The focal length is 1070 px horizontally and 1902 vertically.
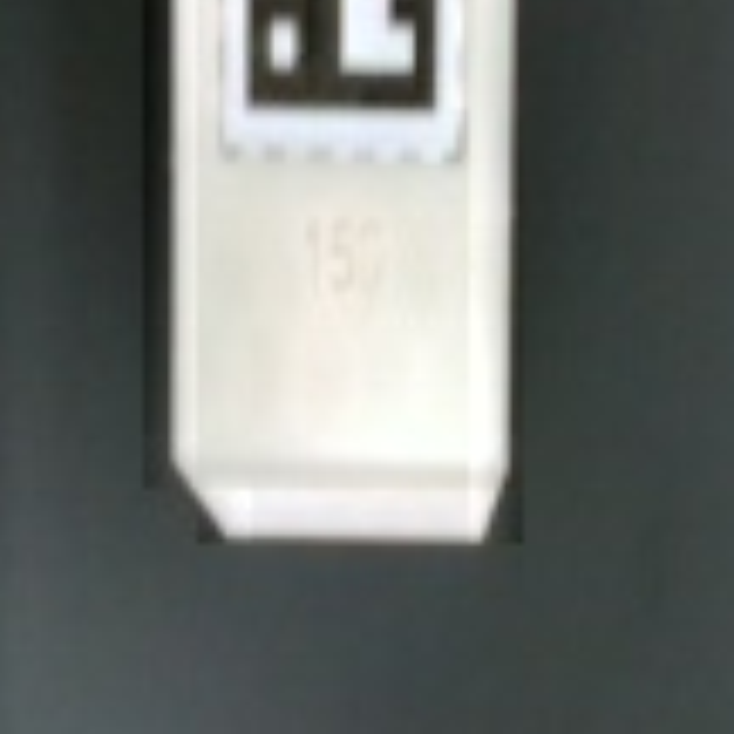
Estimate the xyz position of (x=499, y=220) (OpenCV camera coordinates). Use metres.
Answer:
(0.014, -0.009, 0.112)

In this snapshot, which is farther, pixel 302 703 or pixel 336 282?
pixel 302 703

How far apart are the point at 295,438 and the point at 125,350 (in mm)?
44

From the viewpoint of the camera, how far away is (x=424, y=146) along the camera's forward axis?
0.11 meters

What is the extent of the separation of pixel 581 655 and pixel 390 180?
5.5 centimetres

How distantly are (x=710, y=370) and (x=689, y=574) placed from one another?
1.6 cm

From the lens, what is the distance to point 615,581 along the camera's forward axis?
14.7 cm

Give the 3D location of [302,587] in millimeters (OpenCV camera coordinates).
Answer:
(-9, 17, 149)

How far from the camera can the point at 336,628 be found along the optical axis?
14.9cm

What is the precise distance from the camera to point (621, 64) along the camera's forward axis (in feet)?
0.48

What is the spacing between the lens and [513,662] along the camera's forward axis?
148 mm

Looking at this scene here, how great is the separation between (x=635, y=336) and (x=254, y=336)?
0.06 m

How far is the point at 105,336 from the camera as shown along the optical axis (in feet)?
0.49

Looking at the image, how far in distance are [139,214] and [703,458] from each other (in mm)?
80

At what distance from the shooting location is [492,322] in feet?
0.37

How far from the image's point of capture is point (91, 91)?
0.488 feet

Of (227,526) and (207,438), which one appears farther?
(227,526)

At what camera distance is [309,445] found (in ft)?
0.37

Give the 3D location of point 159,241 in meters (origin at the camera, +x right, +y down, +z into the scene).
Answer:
(-0.028, -0.010, 0.149)

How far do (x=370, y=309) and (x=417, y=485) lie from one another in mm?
12

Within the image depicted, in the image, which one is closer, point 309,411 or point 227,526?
point 309,411
